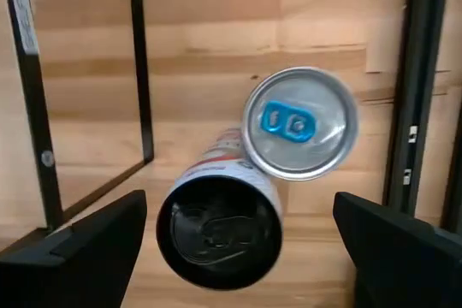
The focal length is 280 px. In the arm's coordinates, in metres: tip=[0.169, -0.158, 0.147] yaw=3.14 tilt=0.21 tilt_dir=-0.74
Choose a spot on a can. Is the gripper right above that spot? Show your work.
Can: pixel (299, 120)
Spot straight below the gripper: (249, 192)
Error right in the image: about 0.021 m
Error up in the image: about 0.030 m
Image right, in the arm's axes = (cos(yaw), sin(yaw)) = (cos(3.14), sin(3.14)) = (-1.000, 0.002)
Image up, in the arm's axes = (-sin(yaw), cos(yaw)) = (-0.002, -1.000)
Move = error right * image right + error up * image up = 0.021 * (-1.000, 0.002) + 0.030 * (-0.002, -1.000) = (-0.021, -0.030) m
New position = tip + move = (0.169, -0.158) + (-0.021, -0.030) = (0.148, -0.188) m
Distance to move = sqrt((-0.021)^2 + (-0.030)^2) = 0.037 m
Lined up (within 0.02 m)? 0.037 >= 0.02, so no
